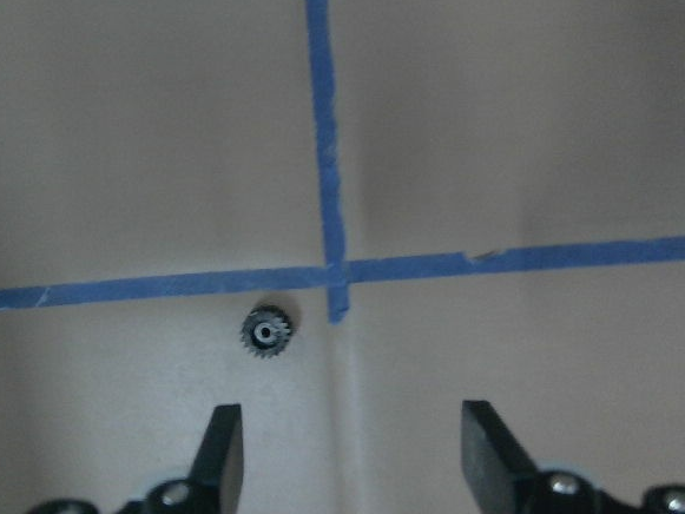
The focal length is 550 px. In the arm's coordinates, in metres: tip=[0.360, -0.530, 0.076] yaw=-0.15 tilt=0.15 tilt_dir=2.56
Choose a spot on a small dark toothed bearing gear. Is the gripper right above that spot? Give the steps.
Small dark toothed bearing gear: at (267, 328)
Where the gripper would land: (363, 352)
Gap right in the picture ≈ -0.042 m
Gap up in the picture ≈ 0.011 m
Picture right, in the arm's axes = (cos(yaw), sin(yaw)) = (cos(-0.15), sin(-0.15)) = (0.989, -0.149)
Picture up, in the arm's axes = (-sin(yaw), cos(yaw)) = (0.149, 0.989)
Move = gap right · picture right + gap up · picture up = -0.042 · (0.989, -0.149) + 0.011 · (0.149, 0.989) = (-0.040, 0.017) m
New position = tip + move = (0.360, -0.530) + (-0.040, 0.017) = (0.320, -0.513) m
Length of the move = √((-0.040)² + 0.017²) = 0.043 m
Lined up (within 0.02 m)? 0.043 ≥ 0.02, so no
